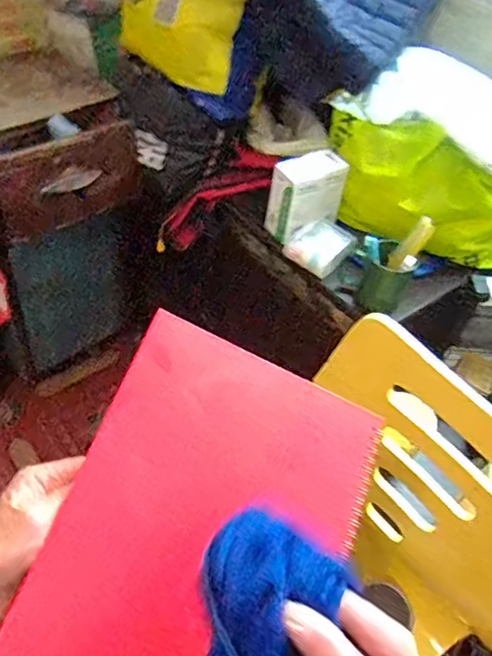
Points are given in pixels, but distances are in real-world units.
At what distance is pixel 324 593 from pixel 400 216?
885 millimetres

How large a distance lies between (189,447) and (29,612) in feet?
0.475

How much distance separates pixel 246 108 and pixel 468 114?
440 millimetres

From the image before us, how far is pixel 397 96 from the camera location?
104.2 centimetres

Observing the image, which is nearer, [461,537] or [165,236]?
[461,537]

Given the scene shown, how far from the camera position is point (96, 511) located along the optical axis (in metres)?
0.384

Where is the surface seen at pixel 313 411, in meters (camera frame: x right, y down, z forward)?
(0.052, 0.066, 0.456)

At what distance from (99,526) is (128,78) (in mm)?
1077

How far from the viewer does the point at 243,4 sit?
1.063m

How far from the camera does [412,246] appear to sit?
947mm

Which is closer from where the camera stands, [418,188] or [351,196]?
[418,188]

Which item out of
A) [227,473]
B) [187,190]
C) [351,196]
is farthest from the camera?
[187,190]

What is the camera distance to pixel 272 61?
116.3 centimetres

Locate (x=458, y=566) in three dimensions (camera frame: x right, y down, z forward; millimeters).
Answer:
(338, 380, 941)

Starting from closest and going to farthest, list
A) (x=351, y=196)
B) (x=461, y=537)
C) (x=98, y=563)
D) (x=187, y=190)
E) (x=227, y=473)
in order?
(x=98, y=563)
(x=227, y=473)
(x=461, y=537)
(x=351, y=196)
(x=187, y=190)

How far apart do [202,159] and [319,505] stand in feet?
3.159

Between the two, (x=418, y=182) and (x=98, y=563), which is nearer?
(x=98, y=563)

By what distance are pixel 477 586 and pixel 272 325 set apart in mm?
565

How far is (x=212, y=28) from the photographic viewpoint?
1097 mm

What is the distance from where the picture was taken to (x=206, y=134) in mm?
1214

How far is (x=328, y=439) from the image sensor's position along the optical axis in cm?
44.9

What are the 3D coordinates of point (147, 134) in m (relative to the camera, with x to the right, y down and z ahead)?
(-0.214, -0.419, 1.210)

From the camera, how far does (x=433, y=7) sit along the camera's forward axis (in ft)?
3.887
